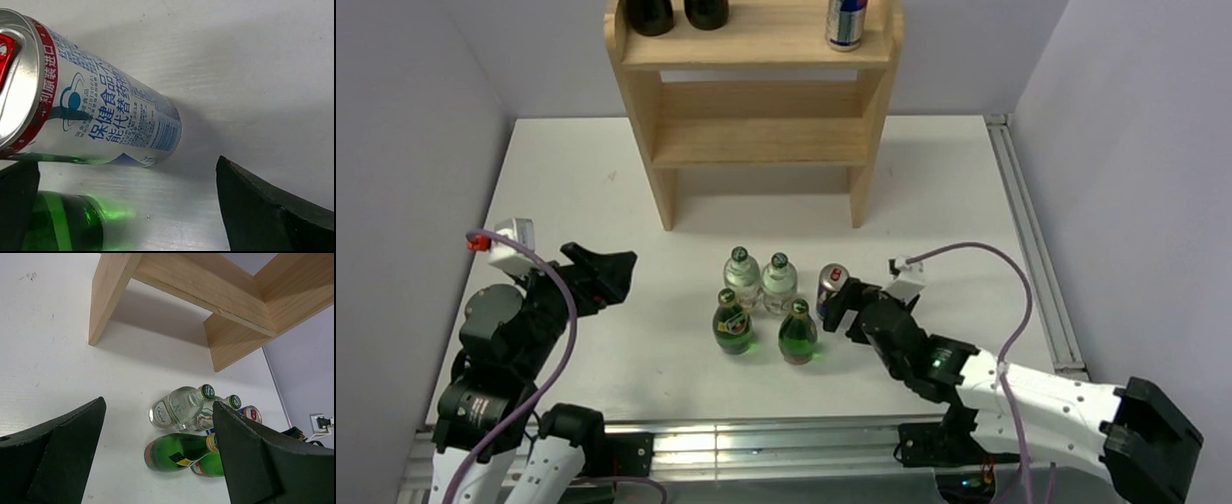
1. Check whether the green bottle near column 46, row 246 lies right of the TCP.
No.
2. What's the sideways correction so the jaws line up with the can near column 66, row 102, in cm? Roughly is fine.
Left by 2 centimeters.
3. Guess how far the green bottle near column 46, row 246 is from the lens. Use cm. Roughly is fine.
Approx. 18 centimeters.
